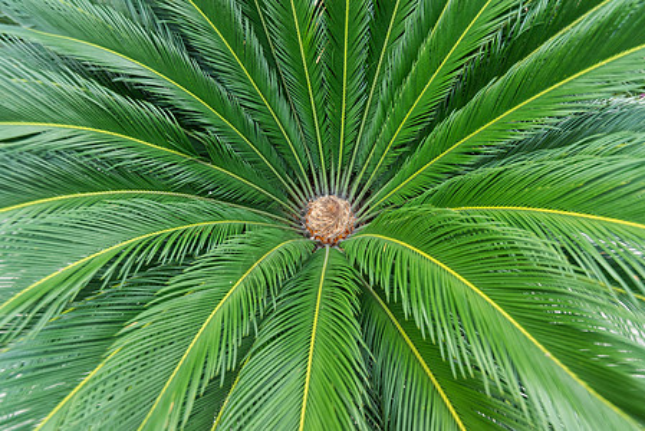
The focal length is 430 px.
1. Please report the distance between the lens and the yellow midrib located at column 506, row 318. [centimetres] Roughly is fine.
About 102 centimetres
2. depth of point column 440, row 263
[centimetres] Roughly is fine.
About 118 centimetres
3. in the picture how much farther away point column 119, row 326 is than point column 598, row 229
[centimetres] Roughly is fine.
About 21 centimetres
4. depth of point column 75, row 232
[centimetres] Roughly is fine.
About 120 centimetres
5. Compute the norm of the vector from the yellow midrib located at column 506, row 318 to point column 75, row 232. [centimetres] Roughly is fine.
About 116 centimetres
